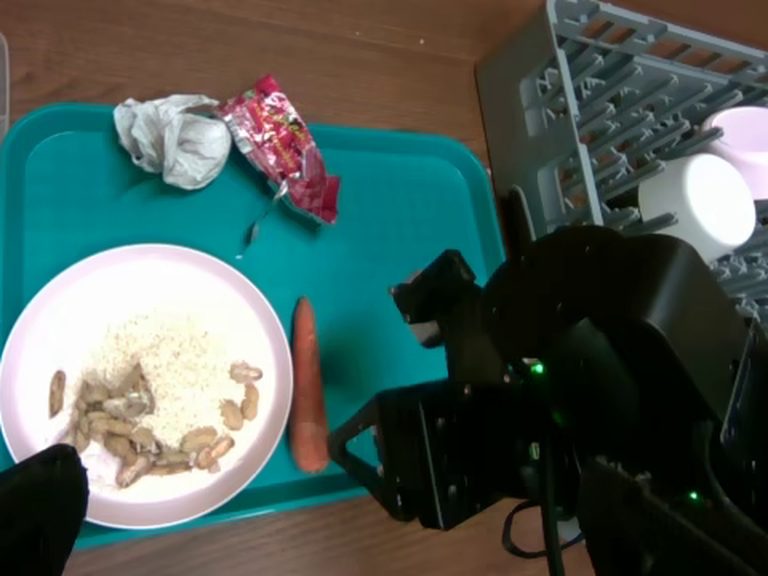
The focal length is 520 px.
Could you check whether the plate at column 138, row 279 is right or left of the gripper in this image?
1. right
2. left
2. left
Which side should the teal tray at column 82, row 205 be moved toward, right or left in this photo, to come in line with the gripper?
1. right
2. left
1. right
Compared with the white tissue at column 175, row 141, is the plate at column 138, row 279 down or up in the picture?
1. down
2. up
1. down
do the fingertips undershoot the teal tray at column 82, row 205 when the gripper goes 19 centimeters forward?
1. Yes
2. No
1. Yes
